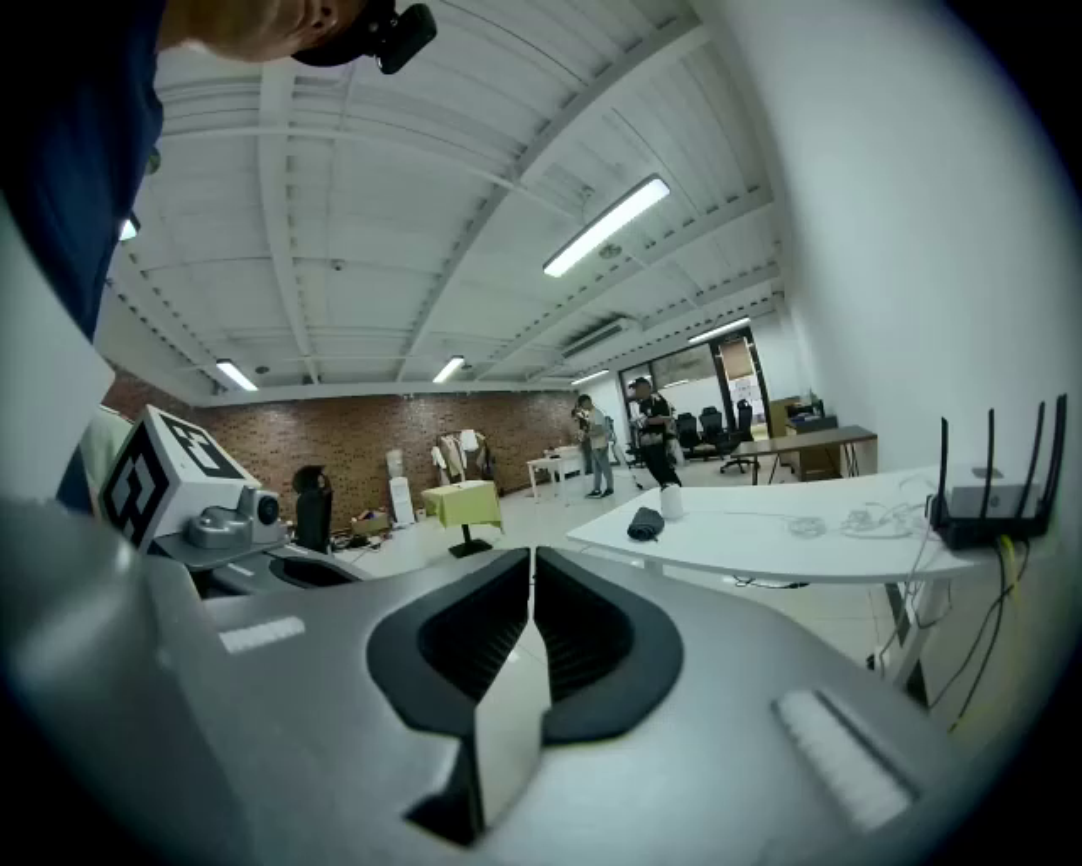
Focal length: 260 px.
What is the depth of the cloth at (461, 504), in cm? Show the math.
Real size ~ 41.1 cm
Edge pixels: (461, 482), (461, 525)
Apparent size = 525 - 482 = 43 px
Distance = focal length * real size / apparent size = 260 * 41.1 / 43 = 248.5 cm
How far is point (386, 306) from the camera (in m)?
2.604
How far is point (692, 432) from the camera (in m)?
4.942
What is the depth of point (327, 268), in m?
1.721
